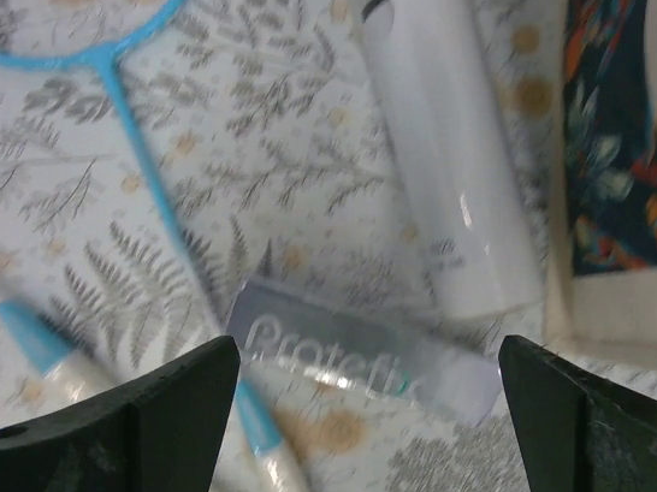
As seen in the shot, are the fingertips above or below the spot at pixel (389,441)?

above

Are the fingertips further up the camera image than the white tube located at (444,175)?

no

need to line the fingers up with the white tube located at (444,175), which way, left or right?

right

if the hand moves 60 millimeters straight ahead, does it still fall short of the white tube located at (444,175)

yes

